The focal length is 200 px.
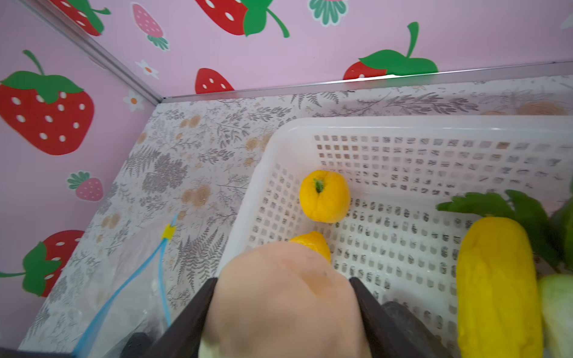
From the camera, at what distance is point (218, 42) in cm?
42.0

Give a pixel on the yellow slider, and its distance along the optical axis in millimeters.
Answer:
(169, 231), 414 millimeters

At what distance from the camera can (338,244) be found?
26.7 centimetres

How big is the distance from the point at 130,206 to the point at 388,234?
0.574 meters

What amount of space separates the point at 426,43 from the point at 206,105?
0.486 meters

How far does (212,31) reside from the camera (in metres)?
0.401

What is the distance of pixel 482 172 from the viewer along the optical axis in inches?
7.50

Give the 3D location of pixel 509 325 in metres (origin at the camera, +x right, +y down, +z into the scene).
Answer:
(0.162, 0.100, 0.151)

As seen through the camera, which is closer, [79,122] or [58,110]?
[58,110]

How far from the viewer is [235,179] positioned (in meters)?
0.393

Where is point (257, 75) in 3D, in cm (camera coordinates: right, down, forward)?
(-6.7, -22.4, 46.7)

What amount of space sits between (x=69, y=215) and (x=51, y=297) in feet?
0.622

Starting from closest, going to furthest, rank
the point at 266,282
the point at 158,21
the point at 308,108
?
the point at 266,282
the point at 308,108
the point at 158,21

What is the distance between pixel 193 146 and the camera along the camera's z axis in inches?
19.33

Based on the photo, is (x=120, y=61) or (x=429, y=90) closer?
(x=429, y=90)

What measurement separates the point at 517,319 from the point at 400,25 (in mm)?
330

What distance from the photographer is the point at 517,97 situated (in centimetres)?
25.3

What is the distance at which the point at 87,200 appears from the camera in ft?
1.946
